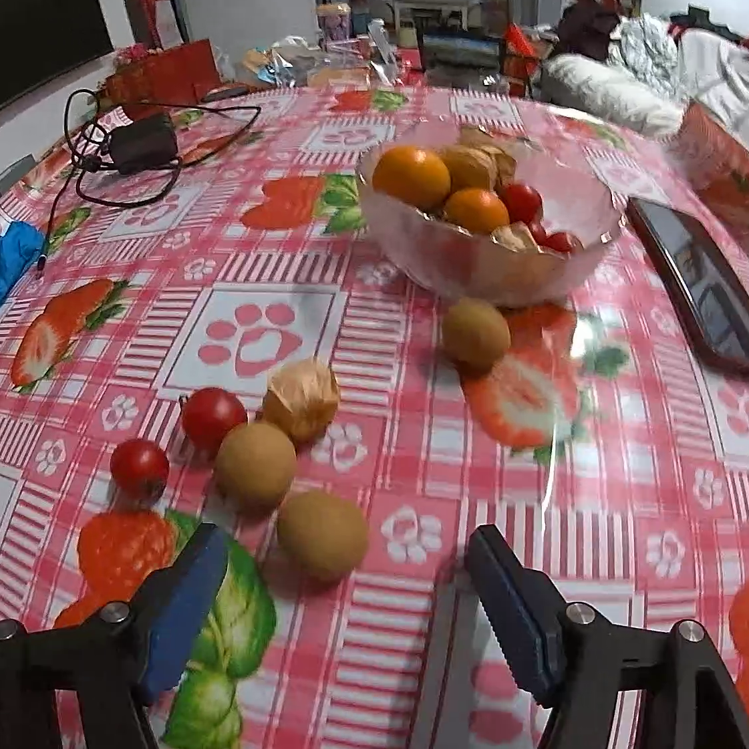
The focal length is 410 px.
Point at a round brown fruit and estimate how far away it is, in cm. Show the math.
Pixel: (324, 536)
Edges: (290, 497), (357, 565)
Size in the image = √((357 - 290)² + (565 - 497)²) = 95 px
Real size ≈ 2.7 cm
Depth = focal length × real size / size in the image = 410 × 2.7 / 95 = 11.7 cm
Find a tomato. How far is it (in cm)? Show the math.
Pixel: (212, 412)
Edges: (188, 438), (232, 394)
Size in the image = √((232 - 188)² + (438 - 394)²) = 62 px
Real size ≈ 2.2 cm
Depth = focal length × real size / size in the image = 410 × 2.2 / 62 = 14.5 cm
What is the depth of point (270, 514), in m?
0.133
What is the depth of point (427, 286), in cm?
16.6
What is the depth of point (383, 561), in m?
0.122
